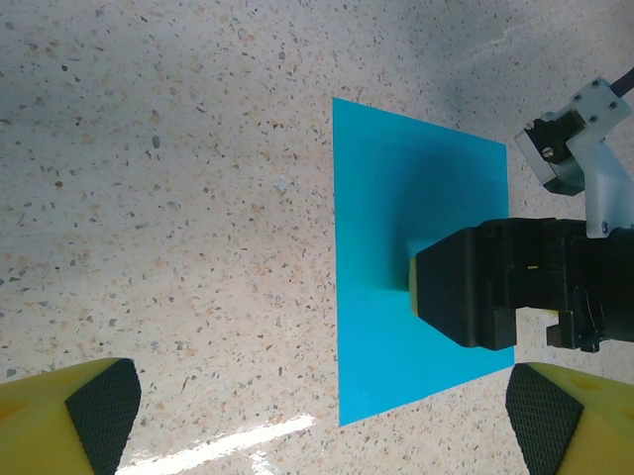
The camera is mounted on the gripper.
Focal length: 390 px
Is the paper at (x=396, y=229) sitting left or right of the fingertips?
right
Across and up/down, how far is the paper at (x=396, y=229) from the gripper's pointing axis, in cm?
right 4.8, down 3.6
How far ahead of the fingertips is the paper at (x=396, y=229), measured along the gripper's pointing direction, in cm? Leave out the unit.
15.9
